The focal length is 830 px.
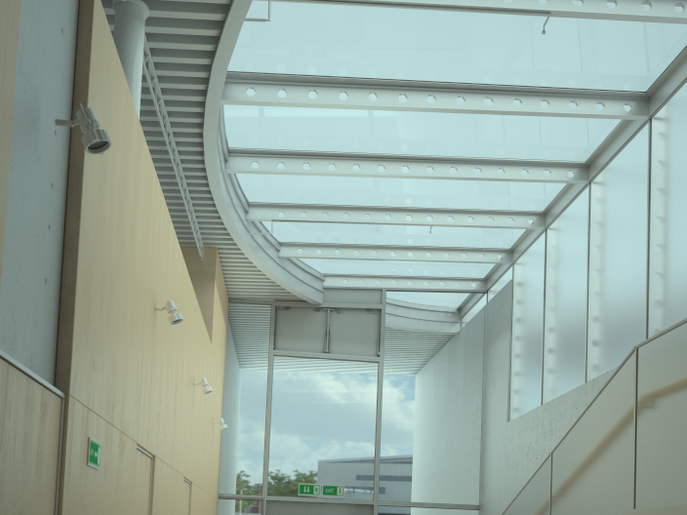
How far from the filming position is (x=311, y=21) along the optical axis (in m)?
8.11

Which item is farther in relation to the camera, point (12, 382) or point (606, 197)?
point (606, 197)

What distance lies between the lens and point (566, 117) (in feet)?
32.2

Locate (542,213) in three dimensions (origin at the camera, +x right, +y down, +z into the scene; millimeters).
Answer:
(2897, -624, 12578)

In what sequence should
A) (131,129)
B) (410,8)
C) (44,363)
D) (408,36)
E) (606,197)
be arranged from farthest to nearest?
1. (606,197)
2. (408,36)
3. (410,8)
4. (131,129)
5. (44,363)

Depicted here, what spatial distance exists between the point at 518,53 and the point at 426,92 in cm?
103

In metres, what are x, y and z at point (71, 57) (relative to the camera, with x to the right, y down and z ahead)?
(-1.31, -0.92, 4.52)

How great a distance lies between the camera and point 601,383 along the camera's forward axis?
949 centimetres

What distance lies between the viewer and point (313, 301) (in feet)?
50.0

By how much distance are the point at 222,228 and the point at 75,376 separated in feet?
25.3

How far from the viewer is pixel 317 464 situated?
47.5 feet

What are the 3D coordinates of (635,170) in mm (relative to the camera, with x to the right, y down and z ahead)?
(3205, -929, 9518)

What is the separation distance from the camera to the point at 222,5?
7100 mm

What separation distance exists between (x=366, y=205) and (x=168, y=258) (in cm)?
524

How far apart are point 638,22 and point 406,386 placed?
8337 mm

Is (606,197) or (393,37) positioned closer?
(393,37)

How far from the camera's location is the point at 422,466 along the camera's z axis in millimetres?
14624

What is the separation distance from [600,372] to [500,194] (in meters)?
3.23

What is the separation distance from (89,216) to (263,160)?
20.3ft

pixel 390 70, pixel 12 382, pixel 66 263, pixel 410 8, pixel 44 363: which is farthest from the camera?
pixel 390 70

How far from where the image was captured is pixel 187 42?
7.48 meters

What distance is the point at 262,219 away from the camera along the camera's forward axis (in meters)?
12.2

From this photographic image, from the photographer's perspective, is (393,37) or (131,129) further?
(393,37)
